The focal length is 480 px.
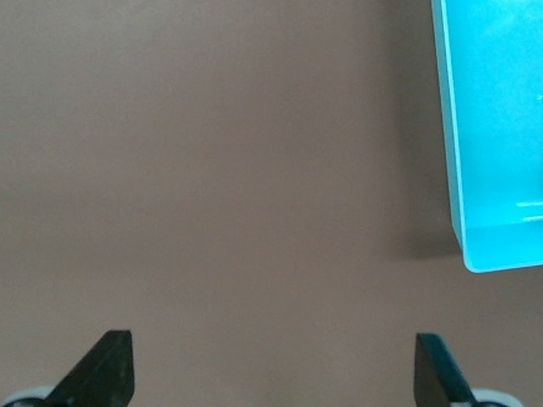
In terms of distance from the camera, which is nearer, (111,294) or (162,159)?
(162,159)

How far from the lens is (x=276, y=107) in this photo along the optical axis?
0.57 m

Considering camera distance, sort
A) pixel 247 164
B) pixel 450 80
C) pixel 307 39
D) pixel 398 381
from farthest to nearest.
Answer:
pixel 398 381, pixel 247 164, pixel 307 39, pixel 450 80

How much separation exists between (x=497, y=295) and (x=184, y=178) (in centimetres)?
42.7

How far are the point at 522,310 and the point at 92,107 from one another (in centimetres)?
60.4

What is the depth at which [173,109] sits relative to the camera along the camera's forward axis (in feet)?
1.95

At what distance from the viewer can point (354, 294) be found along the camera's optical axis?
0.63m

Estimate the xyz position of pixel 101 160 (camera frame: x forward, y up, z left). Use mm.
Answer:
(627, 56, 216)

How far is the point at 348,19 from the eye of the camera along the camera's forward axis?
53.3 cm

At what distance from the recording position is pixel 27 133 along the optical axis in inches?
24.82

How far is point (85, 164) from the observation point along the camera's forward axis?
0.63m

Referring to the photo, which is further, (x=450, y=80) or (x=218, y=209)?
(x=218, y=209)

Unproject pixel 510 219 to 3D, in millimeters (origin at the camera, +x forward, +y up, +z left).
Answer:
(572, -19, -293)

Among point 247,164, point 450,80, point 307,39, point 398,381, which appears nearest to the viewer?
point 450,80

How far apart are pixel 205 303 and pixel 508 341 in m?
0.41

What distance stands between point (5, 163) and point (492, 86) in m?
0.62

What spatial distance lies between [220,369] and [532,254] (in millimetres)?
436

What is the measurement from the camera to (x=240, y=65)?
56.6 cm

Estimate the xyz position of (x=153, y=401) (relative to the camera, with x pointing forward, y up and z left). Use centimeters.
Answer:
(72.4, -28.3, 16.8)

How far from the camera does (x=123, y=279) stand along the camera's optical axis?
672 millimetres

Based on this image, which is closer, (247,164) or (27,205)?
(247,164)

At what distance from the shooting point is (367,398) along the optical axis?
0.67 m

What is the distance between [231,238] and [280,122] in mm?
165
